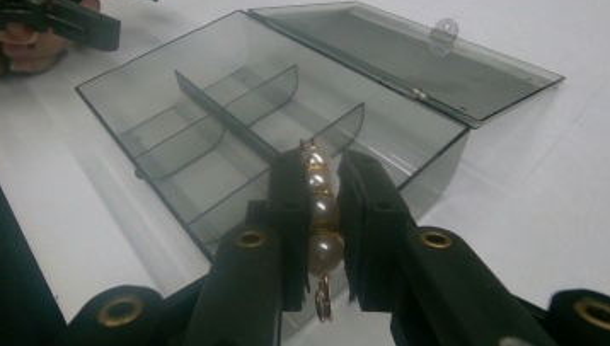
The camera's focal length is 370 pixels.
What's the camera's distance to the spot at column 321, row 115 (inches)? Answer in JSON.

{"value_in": 9.7}

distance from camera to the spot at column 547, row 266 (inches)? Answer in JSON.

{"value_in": 6.7}

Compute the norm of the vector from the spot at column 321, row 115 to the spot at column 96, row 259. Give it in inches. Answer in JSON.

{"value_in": 6.1}

